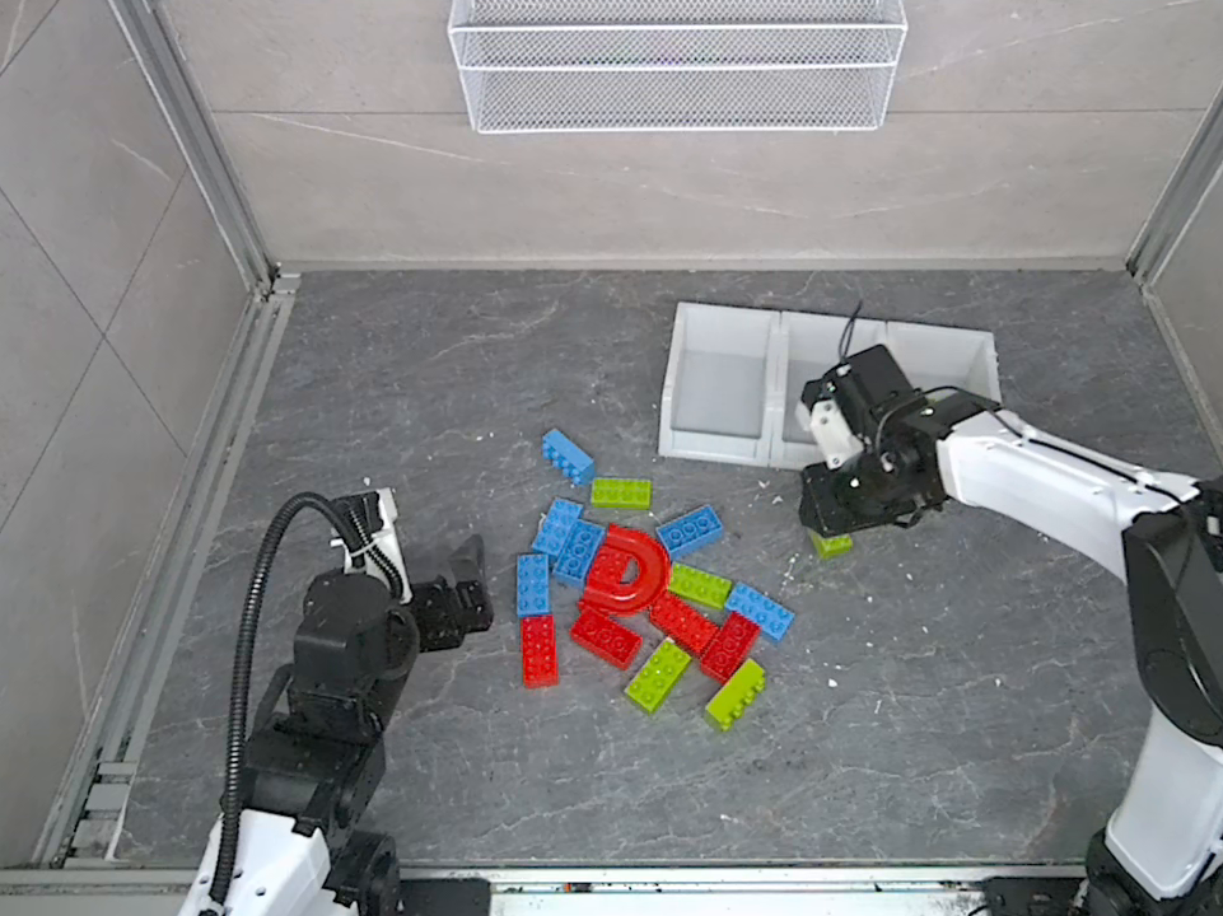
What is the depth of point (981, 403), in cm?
70.7
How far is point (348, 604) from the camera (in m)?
0.622
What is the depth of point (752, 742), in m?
0.848
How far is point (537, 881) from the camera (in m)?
0.785
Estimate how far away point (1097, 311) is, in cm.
119.9
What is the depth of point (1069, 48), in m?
1.027
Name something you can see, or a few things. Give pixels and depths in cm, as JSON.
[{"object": "blue lego brick", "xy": [694, 531], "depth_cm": 96.5}, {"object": "green lego brick", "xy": [737, 693], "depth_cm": 84.8}, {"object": "white wire mesh basket", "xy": [588, 24], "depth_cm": 93.5}, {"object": "red lego brick", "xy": [733, 640], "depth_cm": 89.6}, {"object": "blue lego brick", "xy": [556, 447], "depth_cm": 102.3}, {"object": "blue lego brick", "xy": [531, 571], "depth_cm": 93.5}]
